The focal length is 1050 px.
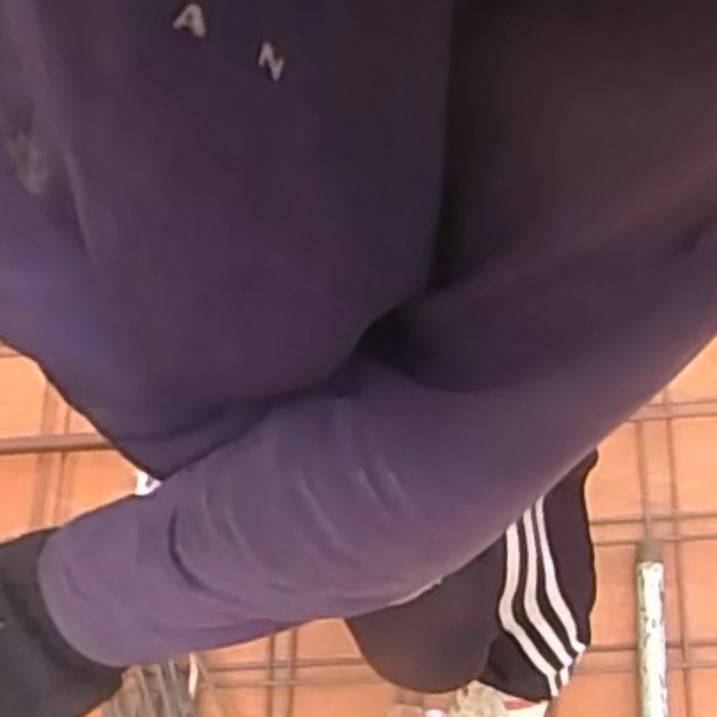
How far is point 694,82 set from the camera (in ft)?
0.629

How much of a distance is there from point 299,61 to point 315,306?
0.264ft

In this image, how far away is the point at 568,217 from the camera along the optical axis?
23.0 cm

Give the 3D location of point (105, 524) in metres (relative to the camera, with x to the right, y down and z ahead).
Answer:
(-0.101, 0.069, 0.442)

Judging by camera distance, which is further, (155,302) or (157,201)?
(155,302)

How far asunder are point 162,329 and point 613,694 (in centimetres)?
93.7

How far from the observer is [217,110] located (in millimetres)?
254

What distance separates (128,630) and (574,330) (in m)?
0.272

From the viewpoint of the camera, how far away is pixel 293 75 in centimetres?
23.5

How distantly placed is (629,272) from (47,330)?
0.248 m

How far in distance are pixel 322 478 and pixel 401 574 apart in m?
0.046

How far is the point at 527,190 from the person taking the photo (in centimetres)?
23.2

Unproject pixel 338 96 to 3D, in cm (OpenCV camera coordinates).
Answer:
(-0.3, -5.3, 23.2)

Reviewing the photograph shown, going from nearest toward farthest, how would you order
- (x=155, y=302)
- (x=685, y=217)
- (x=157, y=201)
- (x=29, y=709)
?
(x=685, y=217) < (x=157, y=201) < (x=155, y=302) < (x=29, y=709)

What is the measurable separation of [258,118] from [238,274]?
0.202 feet

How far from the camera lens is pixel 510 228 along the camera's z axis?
0.241 metres

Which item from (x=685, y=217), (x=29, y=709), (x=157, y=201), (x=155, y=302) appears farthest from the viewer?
(x=29, y=709)

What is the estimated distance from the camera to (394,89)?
0.725ft

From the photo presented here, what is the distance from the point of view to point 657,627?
3.705 ft

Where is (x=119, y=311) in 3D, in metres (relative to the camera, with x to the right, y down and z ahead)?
(-0.078, -0.014, 0.375)

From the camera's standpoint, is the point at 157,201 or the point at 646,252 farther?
the point at 157,201

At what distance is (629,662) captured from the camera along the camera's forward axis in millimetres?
1141
